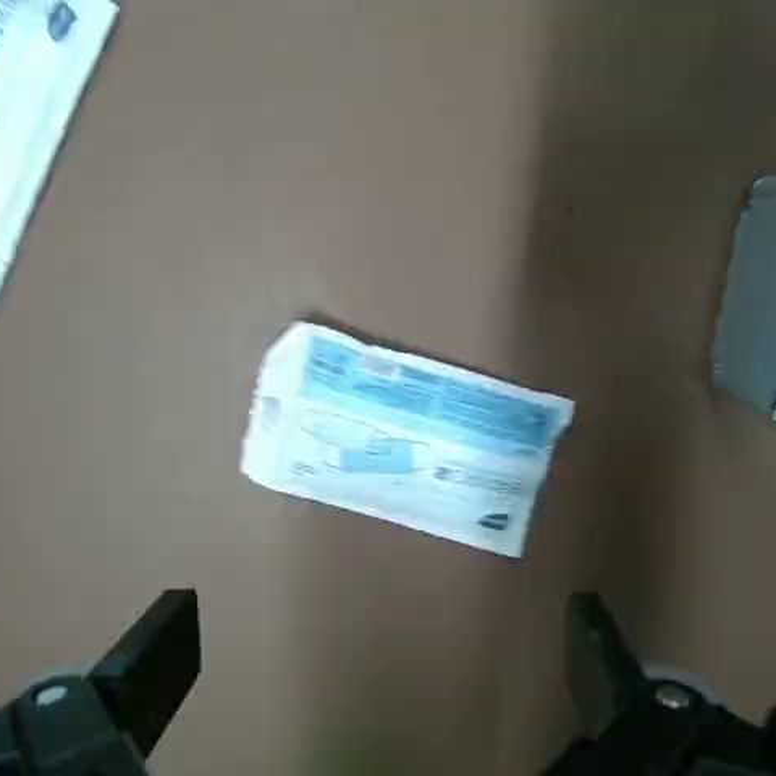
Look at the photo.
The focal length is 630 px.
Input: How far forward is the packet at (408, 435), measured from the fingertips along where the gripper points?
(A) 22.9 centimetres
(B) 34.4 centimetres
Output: B
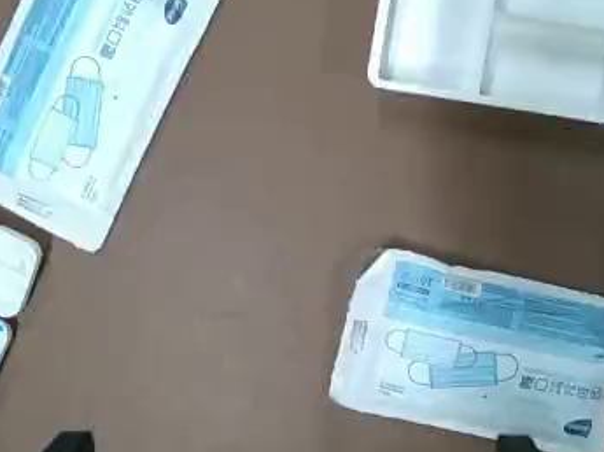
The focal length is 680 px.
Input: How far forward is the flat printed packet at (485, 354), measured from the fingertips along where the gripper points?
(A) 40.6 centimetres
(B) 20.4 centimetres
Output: A
